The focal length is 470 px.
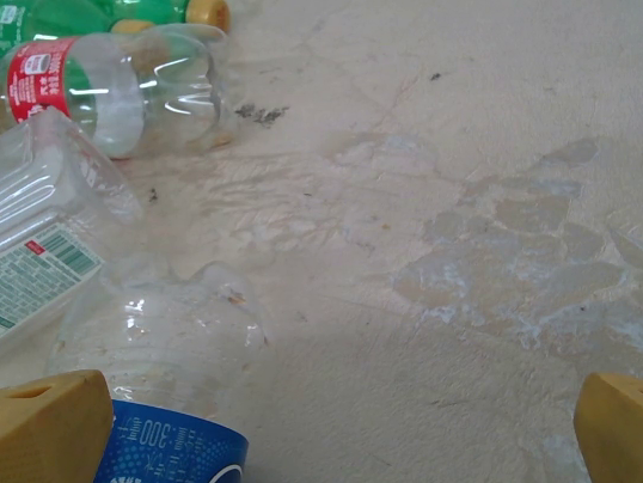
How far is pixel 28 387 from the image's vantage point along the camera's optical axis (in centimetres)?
8.5

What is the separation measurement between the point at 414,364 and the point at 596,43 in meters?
0.209

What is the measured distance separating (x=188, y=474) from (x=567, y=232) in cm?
15.6

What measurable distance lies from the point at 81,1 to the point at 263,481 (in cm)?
28.2

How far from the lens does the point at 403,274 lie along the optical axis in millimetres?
184

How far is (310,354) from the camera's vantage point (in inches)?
6.78

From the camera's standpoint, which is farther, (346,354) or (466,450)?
(346,354)

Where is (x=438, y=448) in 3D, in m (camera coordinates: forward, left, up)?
(0.145, -0.036, -0.064)

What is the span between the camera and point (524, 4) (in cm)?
28.2

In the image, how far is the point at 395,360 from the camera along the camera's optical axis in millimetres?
164

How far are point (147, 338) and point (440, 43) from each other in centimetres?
23.0

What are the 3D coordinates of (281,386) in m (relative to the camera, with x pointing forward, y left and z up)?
(0.167, 0.014, -0.051)

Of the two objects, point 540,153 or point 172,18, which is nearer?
point 540,153

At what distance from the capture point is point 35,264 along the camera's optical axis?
0.163m

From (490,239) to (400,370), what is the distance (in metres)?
0.065

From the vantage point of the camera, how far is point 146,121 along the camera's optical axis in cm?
23.2

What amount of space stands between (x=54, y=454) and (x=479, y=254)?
0.151 meters

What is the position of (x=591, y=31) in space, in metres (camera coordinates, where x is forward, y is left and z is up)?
(0.253, -0.152, 0.118)

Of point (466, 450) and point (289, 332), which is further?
point (289, 332)

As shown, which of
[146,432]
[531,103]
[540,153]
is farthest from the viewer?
[531,103]

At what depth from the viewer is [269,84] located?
0.281 metres

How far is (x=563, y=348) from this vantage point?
0.508ft

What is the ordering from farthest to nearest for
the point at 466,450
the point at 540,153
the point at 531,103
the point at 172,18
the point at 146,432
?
the point at 172,18 → the point at 531,103 → the point at 540,153 → the point at 466,450 → the point at 146,432
